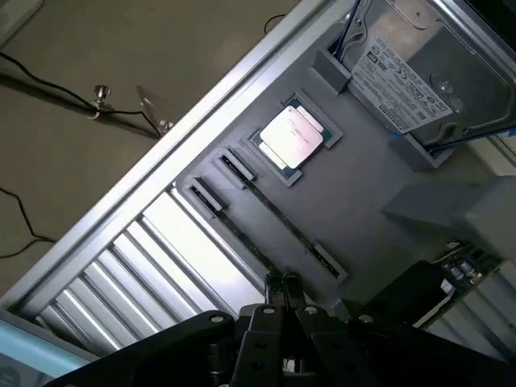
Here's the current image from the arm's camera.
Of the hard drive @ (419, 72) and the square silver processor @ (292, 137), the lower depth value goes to the hard drive.
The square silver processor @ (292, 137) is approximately 4.2 cm in width.
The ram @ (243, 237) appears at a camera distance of 27.4 cm.
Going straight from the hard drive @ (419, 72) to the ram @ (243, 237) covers 17.7 cm.
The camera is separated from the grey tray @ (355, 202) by 27.0 cm.
